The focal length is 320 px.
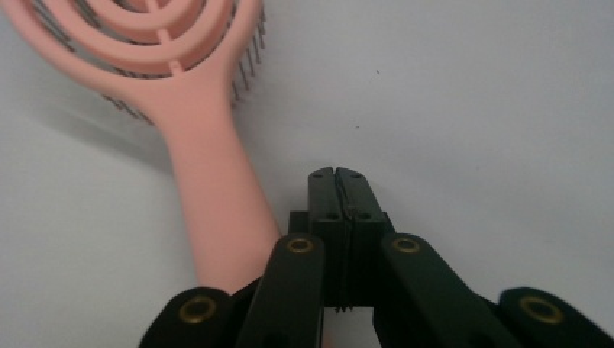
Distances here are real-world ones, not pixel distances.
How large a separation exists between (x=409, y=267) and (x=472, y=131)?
9.2 cm

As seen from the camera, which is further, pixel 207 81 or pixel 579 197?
pixel 579 197

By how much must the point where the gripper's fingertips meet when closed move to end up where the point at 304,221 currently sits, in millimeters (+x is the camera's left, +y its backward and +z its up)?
(9, 30, -6)

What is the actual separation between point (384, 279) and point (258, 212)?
32mm

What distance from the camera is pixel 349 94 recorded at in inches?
5.04

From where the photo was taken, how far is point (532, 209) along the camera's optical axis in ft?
0.402

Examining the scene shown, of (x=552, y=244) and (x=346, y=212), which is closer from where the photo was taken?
(x=346, y=212)

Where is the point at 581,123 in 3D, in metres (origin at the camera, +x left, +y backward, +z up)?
(-0.122, -0.138, 0.022)

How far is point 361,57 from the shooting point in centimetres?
13.4

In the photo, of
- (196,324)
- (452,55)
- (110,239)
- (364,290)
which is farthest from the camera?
(452,55)

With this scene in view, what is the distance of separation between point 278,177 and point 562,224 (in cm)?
11.1

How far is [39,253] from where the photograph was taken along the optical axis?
96 millimetres

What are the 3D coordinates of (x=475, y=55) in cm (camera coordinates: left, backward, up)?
(-7.7, -14.3, 5.4)

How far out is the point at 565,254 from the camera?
118mm

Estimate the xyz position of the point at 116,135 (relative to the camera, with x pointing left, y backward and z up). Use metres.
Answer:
(0.067, -0.110, 0.013)

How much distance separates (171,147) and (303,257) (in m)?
0.045

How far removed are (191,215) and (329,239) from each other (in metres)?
0.032

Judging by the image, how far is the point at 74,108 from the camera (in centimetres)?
11.1

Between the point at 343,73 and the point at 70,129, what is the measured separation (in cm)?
10.4

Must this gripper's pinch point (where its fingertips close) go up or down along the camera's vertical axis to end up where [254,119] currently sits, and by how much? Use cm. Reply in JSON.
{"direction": "up", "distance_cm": 2.7}

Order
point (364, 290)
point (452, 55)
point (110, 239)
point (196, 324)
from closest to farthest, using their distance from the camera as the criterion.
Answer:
1. point (196, 324)
2. point (364, 290)
3. point (110, 239)
4. point (452, 55)

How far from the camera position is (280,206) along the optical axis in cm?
11.0

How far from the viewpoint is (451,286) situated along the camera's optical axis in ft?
0.185

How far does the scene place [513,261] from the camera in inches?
4.52

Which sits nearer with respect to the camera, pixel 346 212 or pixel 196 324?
pixel 196 324

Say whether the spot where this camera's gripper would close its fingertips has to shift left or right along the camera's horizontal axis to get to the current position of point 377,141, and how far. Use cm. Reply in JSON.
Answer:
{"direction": "right", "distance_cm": 1.9}

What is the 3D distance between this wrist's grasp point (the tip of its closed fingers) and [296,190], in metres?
0.012
